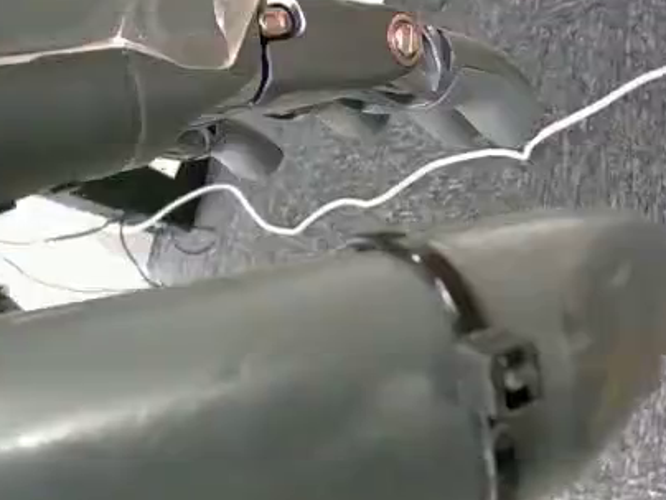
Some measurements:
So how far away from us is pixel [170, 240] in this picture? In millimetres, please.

Pixel [170, 240] sits about 1600 mm away.

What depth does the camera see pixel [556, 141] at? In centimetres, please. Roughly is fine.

Approximately 82 cm.

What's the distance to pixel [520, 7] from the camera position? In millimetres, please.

Approximately 937 mm.

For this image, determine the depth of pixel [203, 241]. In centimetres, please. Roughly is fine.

It's 147 cm away.

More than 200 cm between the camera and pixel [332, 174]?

No.

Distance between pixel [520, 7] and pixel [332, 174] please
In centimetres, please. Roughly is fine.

Just about 39 cm.

